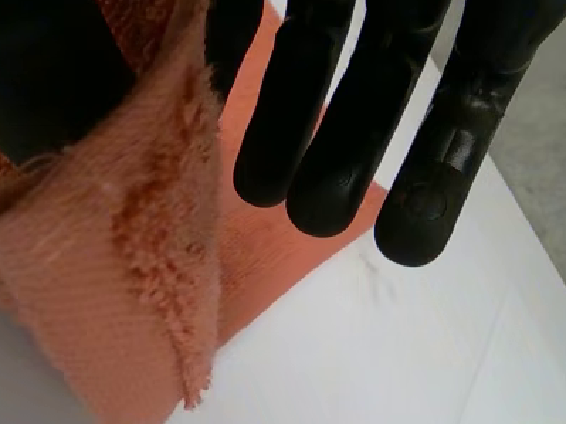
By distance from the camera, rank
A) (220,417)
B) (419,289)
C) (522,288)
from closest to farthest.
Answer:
(220,417), (419,289), (522,288)

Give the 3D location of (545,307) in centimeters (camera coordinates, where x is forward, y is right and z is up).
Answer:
(57.3, 26.2, -9.6)

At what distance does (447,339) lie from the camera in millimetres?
376

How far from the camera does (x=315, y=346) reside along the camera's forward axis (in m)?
0.271

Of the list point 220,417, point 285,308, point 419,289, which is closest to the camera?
point 220,417

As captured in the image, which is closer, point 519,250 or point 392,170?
point 392,170

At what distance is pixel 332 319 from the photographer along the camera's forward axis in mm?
291

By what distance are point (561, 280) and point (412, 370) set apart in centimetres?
43.0

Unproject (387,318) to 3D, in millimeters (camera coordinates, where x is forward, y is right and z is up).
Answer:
(332, 62, -63)

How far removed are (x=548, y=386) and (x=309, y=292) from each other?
30.4 cm

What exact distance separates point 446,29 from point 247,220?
471 mm

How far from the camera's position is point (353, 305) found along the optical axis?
0.311 m

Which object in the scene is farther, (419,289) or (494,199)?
(494,199)

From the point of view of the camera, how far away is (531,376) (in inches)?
18.10

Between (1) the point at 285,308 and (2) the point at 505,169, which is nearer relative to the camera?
(1) the point at 285,308

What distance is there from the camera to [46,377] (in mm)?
166

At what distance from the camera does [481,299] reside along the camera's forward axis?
450 millimetres

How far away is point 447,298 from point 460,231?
9.5 cm

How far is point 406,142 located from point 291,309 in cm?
25.4

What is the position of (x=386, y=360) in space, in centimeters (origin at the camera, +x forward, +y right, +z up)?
(31.1, 5.7, -8.3)

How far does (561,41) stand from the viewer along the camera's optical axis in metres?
0.606

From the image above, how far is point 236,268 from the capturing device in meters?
0.254

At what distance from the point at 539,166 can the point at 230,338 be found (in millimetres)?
531
